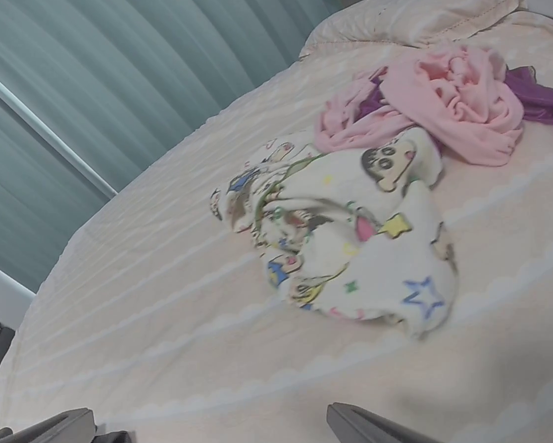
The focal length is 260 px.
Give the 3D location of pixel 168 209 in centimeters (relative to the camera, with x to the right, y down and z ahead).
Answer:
(-24.0, -3.3, 55.2)

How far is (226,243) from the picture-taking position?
1.119 feet

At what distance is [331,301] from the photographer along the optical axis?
0.157m

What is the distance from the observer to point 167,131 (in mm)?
1353

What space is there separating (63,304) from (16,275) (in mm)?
2051

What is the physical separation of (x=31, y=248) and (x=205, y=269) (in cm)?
219.3

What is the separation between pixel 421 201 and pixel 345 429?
16.5 centimetres

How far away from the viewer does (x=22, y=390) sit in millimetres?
316

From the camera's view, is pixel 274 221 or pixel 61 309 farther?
pixel 61 309

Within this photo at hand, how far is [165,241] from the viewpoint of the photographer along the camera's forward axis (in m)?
0.443

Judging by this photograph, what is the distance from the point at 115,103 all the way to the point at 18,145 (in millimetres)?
722

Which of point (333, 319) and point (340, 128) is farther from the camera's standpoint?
point (340, 128)

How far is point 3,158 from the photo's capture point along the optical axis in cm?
108.4

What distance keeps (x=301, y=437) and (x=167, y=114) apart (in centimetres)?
150.5

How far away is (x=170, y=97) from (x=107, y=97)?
345 mm

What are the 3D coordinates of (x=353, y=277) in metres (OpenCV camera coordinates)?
(0.047, 0.032, 0.155)

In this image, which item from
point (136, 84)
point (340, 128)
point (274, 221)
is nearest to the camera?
point (274, 221)

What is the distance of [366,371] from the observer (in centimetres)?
15.6

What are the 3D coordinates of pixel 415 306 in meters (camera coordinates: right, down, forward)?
(0.077, 0.041, 0.131)

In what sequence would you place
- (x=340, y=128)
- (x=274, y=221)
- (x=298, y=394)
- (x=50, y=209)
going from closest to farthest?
(x=298, y=394), (x=274, y=221), (x=340, y=128), (x=50, y=209)

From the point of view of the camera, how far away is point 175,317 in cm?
27.7

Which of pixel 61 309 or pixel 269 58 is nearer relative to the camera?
pixel 61 309

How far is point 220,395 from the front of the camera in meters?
0.180
